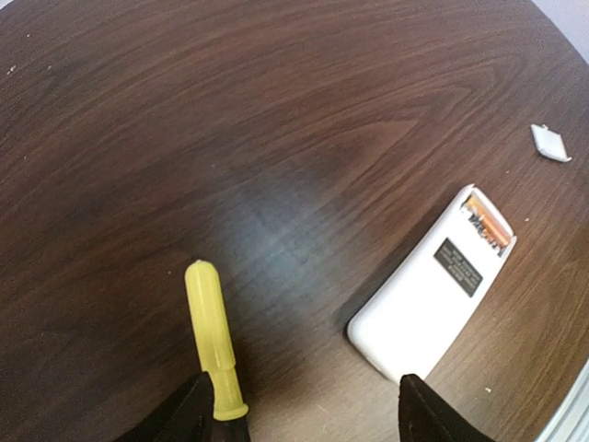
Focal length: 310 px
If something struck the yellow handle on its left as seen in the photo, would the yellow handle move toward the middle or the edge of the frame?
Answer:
The middle.
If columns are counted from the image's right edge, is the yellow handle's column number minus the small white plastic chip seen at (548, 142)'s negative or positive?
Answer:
Positive.
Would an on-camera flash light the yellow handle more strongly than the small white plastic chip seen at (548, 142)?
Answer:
Yes.
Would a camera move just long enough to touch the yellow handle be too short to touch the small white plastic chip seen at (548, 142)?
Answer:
Yes.
